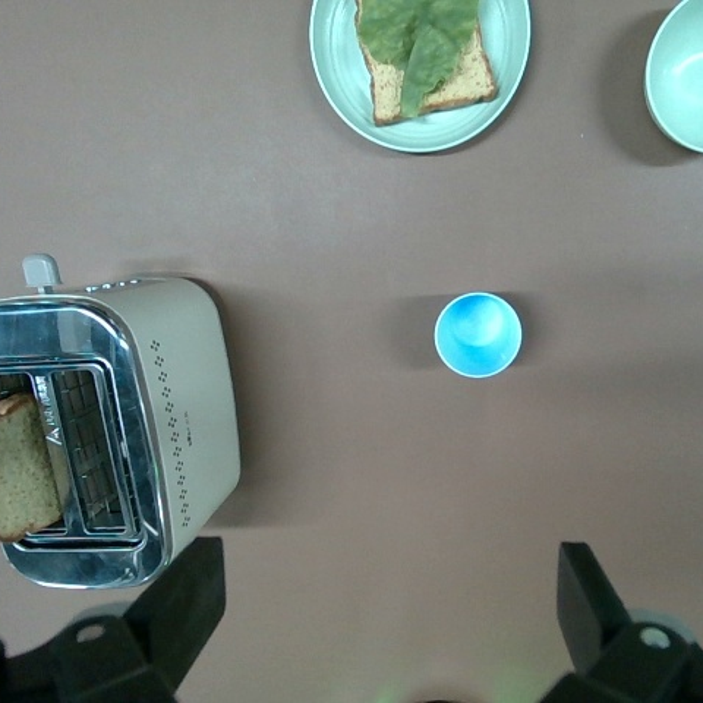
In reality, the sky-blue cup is 0.081 m wide.
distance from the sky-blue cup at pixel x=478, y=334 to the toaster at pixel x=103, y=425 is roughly 0.349 m
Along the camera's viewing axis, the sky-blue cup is 0.585 m out.
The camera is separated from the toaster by 0.461 m.
